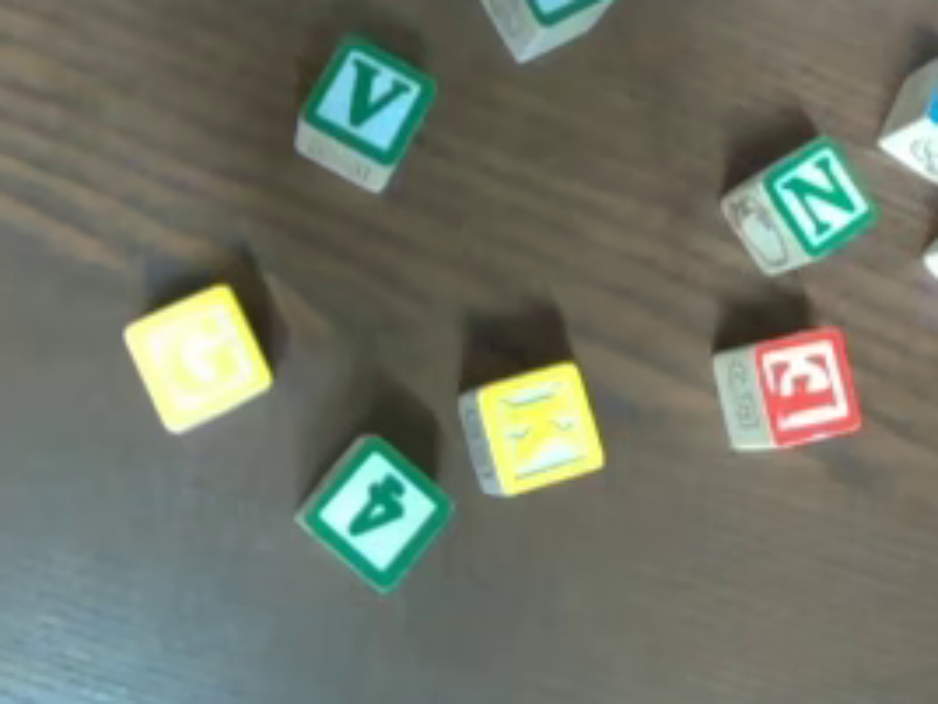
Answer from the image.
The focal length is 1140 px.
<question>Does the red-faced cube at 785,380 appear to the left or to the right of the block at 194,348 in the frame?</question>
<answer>Right</answer>
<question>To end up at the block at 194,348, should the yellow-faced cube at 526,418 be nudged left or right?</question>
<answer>Left</answer>
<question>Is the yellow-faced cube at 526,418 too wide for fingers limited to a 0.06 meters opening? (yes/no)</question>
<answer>No</answer>
